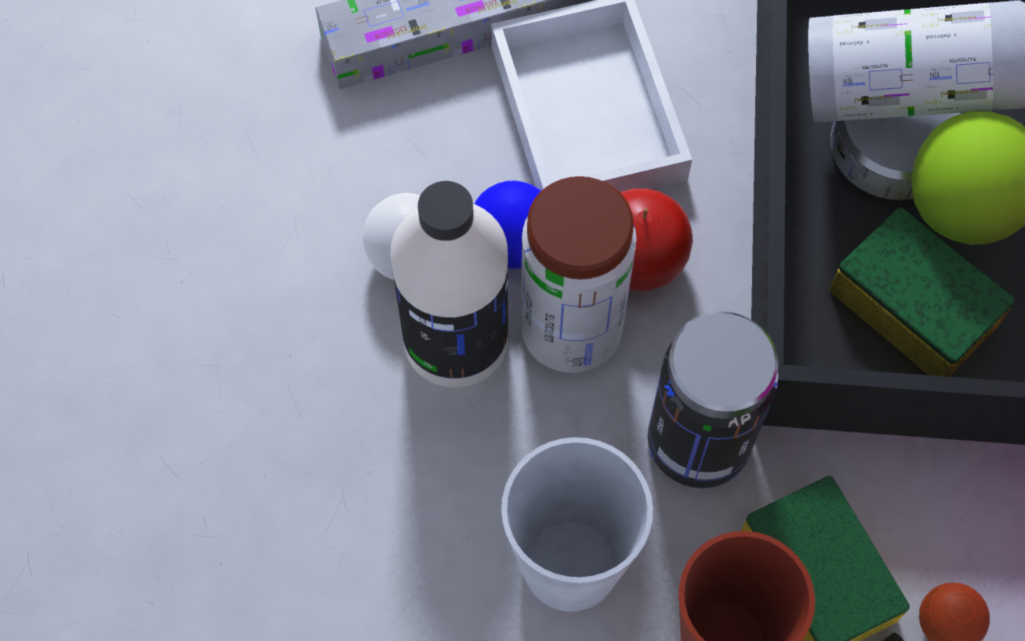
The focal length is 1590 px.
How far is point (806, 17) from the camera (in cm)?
111.8
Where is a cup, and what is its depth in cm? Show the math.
Pixel: (576, 520)
Edges: (548, 442), (610, 590)
Span in pixels = √((610 - 548)² + (590 - 442)²) = 160 px
Physical span ≈ 8.9 cm
Depth = focal length · physical span / span in pixels = 1590 · 8.9 / 160 = 88.4 cm
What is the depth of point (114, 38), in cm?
111.4
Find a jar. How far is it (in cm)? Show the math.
Pixel: (712, 399)
Edges: (657, 386), (766, 413)
Span in pixels = √((766 - 657)² + (413 - 386)²) = 112 px
Physical span ≈ 6.2 cm
Depth = focal length · physical span / span in pixels = 1590 · 6.2 / 112 = 88.0 cm
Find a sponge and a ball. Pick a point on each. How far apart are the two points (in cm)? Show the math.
Sponge: pixel (920, 294), depth ≈ 98.6 cm
Ball: pixel (954, 614), depth ≈ 90.5 cm
Difference in the image plane ≈ 18.3 cm
Depth difference = 98.6 - 90.5 = 8.1 cm
Total distance = √(difference in the image plane² + depth difference²) = √(18.3² + 8.1²) = 20.0 cm
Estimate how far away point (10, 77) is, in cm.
110.0
